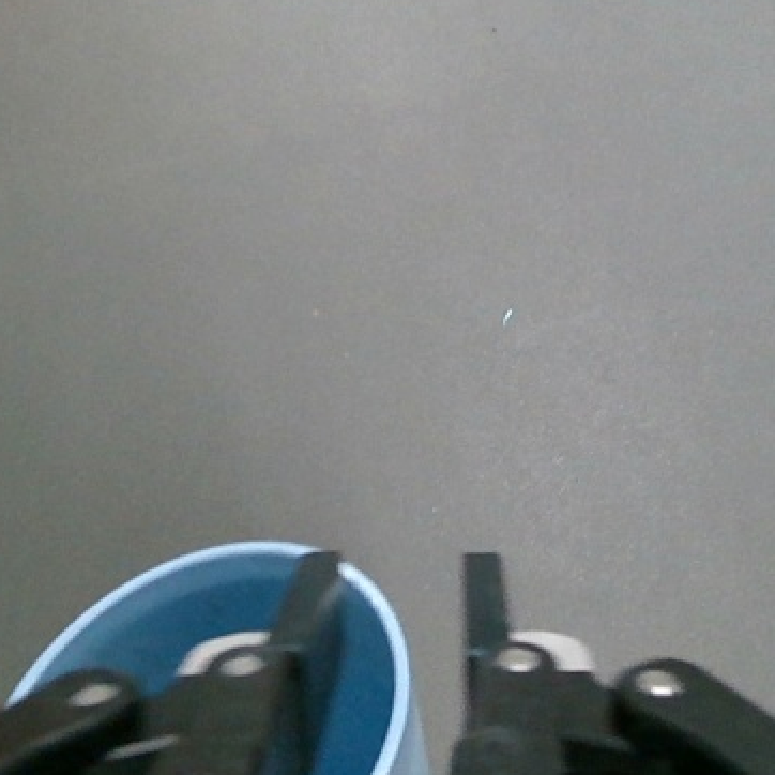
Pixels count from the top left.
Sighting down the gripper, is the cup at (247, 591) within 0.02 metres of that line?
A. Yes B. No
B.
